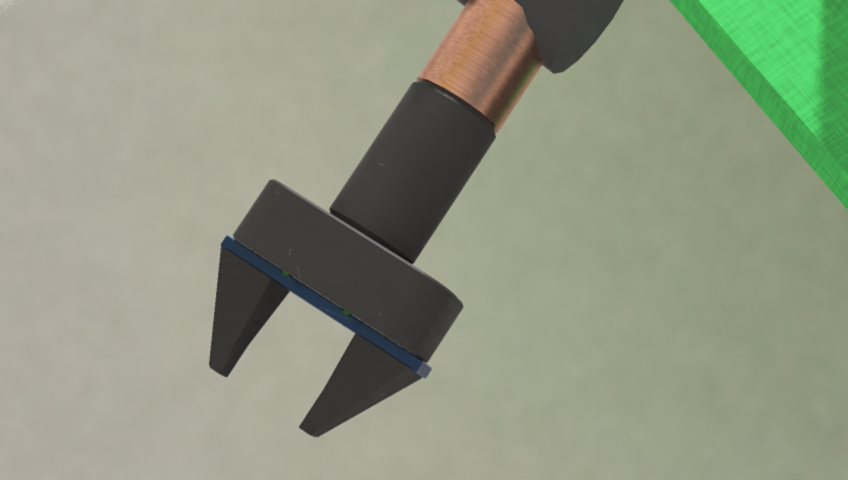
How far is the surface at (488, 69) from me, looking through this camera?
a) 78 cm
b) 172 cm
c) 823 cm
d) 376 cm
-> a)
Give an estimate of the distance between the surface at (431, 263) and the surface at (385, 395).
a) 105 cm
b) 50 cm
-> a)
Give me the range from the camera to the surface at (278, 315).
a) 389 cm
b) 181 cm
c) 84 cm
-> b)
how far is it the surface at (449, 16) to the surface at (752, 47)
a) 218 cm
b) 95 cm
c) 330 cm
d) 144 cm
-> b)
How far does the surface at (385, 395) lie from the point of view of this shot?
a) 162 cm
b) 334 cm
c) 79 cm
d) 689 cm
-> c)
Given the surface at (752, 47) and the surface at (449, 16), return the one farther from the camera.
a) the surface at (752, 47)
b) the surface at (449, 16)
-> b)
